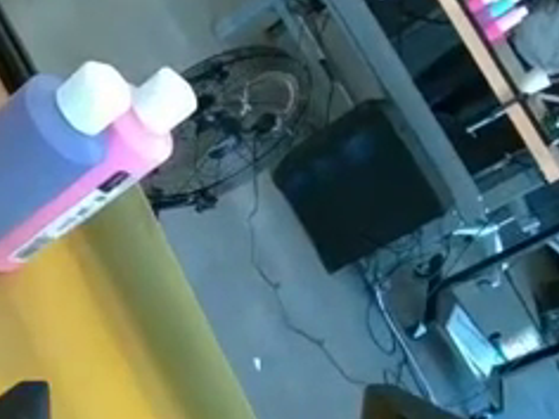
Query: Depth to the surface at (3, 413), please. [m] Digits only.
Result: 0.09
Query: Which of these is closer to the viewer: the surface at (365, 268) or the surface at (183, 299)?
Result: surface at (183, 299)
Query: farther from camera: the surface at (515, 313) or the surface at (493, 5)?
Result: surface at (515, 313)
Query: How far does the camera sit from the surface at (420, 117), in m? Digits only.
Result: 2.95
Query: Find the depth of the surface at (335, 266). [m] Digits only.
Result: 2.98
